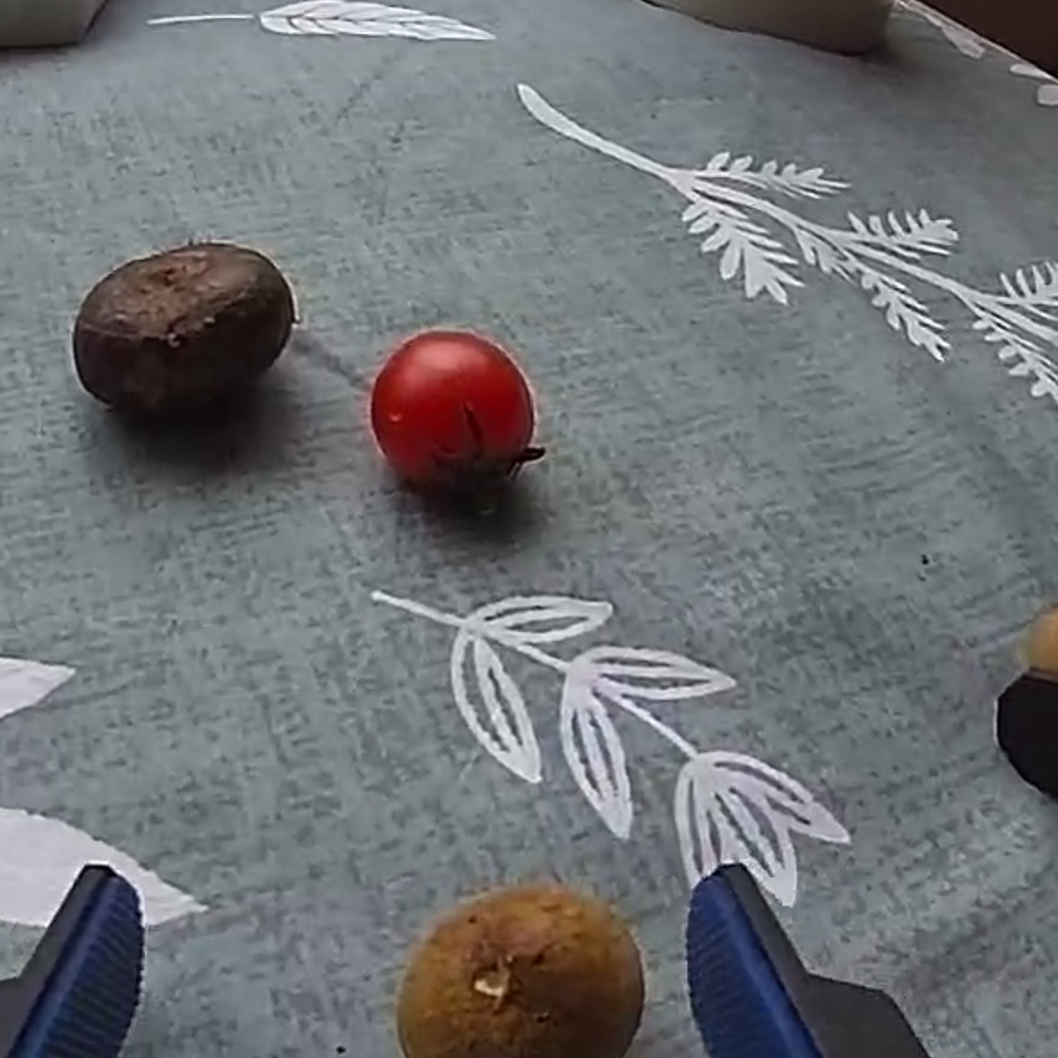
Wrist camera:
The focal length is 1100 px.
> After turning the image a quarter turn counterclockwise, would the dark brown fruit near (172, 330) sit below or above the red tomato near (452, 410)?
below
> The arm must reach the red tomato near (452, 410), starting from the dark brown fruit near (172, 330); which direction across the image is that, right or left?
right
